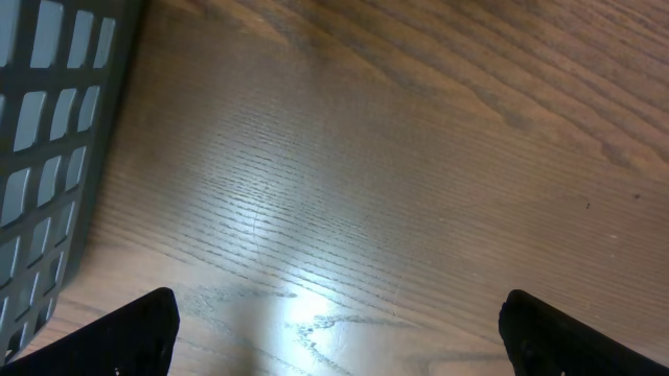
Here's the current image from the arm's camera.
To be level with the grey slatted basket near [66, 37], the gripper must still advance 0.09 meters.
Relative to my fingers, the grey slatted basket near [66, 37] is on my left.
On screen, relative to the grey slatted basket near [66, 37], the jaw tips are lower.
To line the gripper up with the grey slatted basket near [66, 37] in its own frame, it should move 0.11 meters to the left and 0.07 meters up.
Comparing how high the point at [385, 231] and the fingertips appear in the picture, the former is higher.
